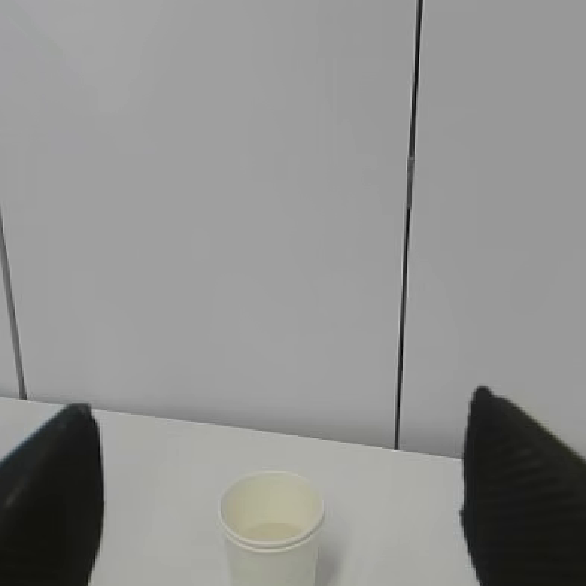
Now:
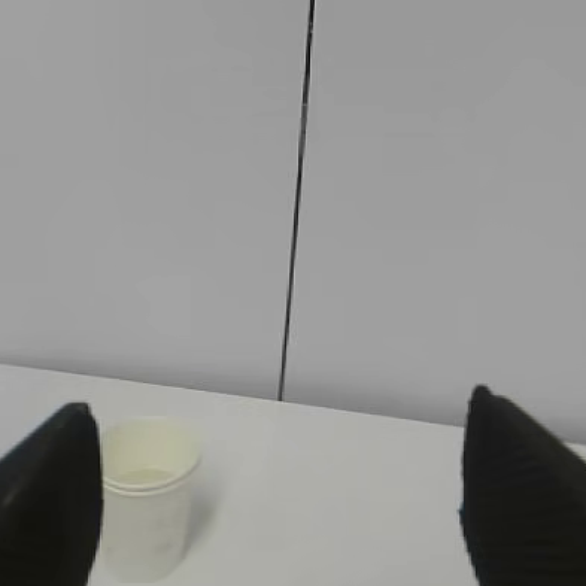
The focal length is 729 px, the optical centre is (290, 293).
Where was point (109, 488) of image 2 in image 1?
[240, 545]
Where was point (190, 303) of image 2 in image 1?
[305, 352]
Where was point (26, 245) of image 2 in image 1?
[150, 300]
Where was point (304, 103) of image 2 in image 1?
[415, 154]
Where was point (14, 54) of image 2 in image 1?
[138, 124]
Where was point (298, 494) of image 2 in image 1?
[423, 548]
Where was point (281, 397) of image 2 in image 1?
[397, 446]
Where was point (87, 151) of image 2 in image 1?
[205, 210]
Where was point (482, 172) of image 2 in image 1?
out of view
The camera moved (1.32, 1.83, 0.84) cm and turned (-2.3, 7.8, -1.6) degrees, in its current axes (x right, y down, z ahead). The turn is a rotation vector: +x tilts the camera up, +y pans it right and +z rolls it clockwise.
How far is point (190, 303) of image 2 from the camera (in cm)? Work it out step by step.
Same point in image 1: (305, 352)
Lens distortion: small
With the camera's turn undone = (305, 352) rotated by (2.3, -7.8, 1.6) degrees = (204, 322)
Parallax in y = 322 − 303 = 19 px
Pixels from centre = 322 − 293 = 29 px
Depth = (focal length × move down − pixels from centre × move ahead) ÷ parallax = (729 × 1.83 − 29 × 0.84) ÷ 19 = (1334.07 − 24.36) ÷ 19 = 1309.71 ÷ 19 = 68.9 cm
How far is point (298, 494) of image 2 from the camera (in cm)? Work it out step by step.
Same point in image 1: (423, 548)
Lens distortion: small
With the camera's turn undone = (423, 548) rotated by (2.3, -7.8, 1.6) degrees = (315, 514)
Parallax in y = 514 − 494 = 20 px
Pixels from centre = 514 − 293 = 221 px
Depth = (focal length × move down − pixels from centre × move ahead) ÷ parallax = (729 × 1.83 − 221 × 0.84) ÷ 20 = (1334.07 − 185.64) ÷ 20 = 1148.43 ÷ 20 = 57.4 cm
